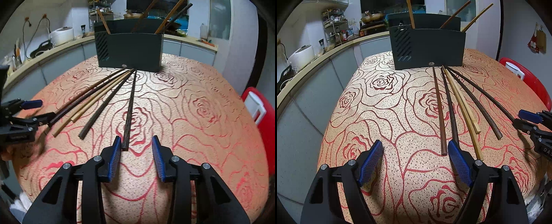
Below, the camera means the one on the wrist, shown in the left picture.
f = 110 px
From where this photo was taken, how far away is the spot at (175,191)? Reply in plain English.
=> Along the camera's viewing axis, the spot at (175,191) is 2.0 inches out.
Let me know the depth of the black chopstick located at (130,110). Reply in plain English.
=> From the viewpoint of this photo, the black chopstick located at (130,110) is 6.8 inches away.
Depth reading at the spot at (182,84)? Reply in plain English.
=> The spot at (182,84) has a depth from the camera of 9.7 inches.
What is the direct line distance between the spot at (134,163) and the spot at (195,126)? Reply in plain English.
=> The spot at (134,163) and the spot at (195,126) are 4.3 inches apart.
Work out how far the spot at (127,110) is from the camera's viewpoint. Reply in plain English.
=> The spot at (127,110) is at a depth of 6.9 inches.
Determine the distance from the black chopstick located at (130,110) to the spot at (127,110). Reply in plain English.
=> The direct distance between the black chopstick located at (130,110) and the spot at (127,110) works out to 0.2 inches.
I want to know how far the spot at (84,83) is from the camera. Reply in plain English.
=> The spot at (84,83) sits 9.7 inches from the camera.
